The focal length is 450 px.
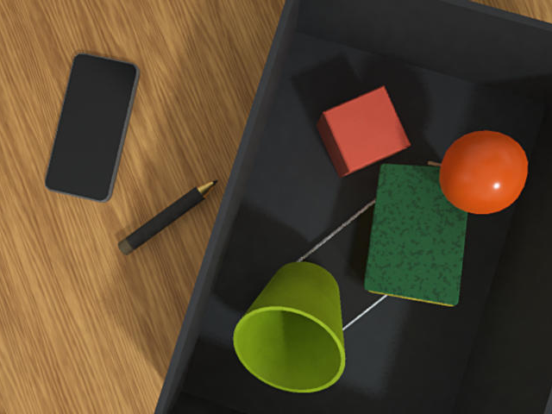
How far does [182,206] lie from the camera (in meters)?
0.425

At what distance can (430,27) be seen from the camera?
0.368m

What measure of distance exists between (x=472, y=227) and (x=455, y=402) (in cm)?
16.5

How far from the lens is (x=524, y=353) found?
0.360 meters

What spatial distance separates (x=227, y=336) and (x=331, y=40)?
0.305 m

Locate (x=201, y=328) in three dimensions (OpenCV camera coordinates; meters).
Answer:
(-0.073, 0.118, 0.433)

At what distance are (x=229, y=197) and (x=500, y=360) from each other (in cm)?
26.5

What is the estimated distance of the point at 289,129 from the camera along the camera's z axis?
44.1 cm

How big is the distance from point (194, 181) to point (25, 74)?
20.6 cm

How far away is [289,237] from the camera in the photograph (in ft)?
1.436

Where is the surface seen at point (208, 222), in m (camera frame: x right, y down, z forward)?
(-0.067, 0.015, 0.440)

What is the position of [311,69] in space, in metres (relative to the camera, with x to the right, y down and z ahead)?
(0.034, -0.135, 0.444)

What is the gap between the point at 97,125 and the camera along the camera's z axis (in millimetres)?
433

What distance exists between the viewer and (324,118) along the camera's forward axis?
392 millimetres

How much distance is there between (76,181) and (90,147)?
3.7 cm

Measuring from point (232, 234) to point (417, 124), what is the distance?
0.208 m

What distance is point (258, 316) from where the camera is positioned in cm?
38.8

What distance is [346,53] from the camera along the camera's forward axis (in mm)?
445
